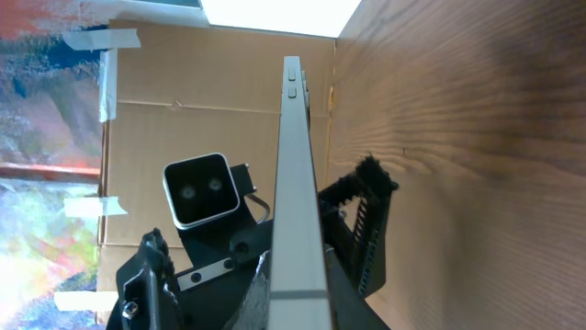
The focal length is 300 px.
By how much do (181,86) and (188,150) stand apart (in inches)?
6.55

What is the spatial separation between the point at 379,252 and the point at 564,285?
12.5 centimetres

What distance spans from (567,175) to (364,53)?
0.445 meters

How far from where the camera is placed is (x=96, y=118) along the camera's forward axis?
77.1 cm

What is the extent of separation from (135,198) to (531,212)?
2.698 feet

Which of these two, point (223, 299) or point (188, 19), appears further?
point (188, 19)

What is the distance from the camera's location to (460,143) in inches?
10.91

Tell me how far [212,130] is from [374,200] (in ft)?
2.300

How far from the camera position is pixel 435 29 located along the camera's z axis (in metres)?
0.329

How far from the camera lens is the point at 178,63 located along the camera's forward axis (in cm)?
77.0

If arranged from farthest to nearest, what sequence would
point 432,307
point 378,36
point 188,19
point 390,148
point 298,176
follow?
point 188,19 → point 378,36 → point 390,148 → point 432,307 → point 298,176

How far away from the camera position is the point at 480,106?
0.831 feet

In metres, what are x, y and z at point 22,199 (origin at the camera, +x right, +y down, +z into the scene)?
(-0.713, 0.092, 0.771)

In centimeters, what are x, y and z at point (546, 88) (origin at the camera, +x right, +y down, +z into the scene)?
(16.7, -5.0, 19.6)

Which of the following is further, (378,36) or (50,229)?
(50,229)

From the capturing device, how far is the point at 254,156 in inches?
31.05

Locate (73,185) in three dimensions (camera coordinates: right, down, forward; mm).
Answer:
(-580, 54, 777)

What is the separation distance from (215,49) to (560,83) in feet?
2.414

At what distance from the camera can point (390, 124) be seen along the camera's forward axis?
431 millimetres

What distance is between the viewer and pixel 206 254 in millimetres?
190

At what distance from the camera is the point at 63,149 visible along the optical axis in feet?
2.532

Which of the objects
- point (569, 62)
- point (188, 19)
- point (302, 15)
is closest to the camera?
point (569, 62)

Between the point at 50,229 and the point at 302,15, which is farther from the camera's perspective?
the point at 50,229
